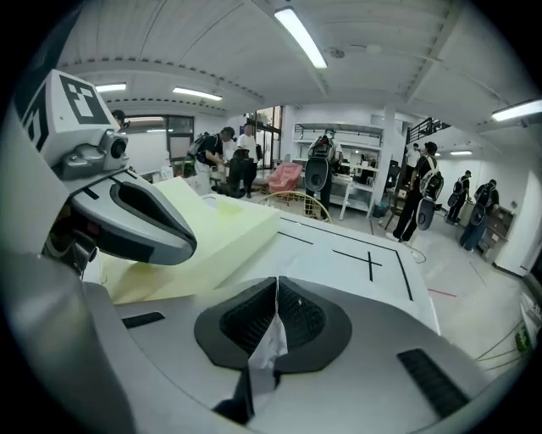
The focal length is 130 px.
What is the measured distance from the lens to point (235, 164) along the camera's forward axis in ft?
5.667

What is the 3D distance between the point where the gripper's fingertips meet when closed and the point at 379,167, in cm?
316.1

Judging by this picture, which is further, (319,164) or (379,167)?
(379,167)

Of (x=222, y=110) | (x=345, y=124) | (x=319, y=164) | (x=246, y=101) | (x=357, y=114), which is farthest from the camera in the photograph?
(x=357, y=114)

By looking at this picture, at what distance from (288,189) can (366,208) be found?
1.704 metres

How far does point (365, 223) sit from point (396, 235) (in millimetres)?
602

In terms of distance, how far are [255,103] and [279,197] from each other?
298.8 centimetres

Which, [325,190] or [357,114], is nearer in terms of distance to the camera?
[325,190]

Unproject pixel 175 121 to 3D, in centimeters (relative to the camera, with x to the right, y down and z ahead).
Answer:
(-316.2, -294.5, 269.0)

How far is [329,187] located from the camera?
1753 millimetres

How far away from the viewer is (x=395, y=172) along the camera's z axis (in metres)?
2.946

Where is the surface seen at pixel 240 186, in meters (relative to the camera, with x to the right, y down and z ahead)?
(-0.652, -0.534, 1.996)

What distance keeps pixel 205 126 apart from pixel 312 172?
4.195m

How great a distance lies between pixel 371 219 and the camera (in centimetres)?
229.6

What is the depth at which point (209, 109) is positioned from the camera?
312.7 centimetres

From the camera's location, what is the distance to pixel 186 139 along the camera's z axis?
3216 mm

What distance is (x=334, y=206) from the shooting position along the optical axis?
2794 millimetres

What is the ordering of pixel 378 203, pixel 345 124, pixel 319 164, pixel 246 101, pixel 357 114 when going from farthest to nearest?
pixel 357 114 → pixel 246 101 → pixel 378 203 → pixel 345 124 → pixel 319 164

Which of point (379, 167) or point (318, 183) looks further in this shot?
point (379, 167)

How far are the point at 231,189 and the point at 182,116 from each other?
3607 millimetres

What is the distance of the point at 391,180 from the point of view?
3108 mm

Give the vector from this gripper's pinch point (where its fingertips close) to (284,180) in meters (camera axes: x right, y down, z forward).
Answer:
(0.093, -0.931, 2.724)

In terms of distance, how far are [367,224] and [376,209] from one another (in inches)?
23.64

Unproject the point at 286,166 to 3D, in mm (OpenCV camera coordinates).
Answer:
(147, -1218, 2859)

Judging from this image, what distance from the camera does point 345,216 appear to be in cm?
234.8

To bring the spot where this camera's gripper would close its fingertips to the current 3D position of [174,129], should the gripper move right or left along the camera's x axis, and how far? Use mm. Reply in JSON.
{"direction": "left", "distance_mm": 3220}
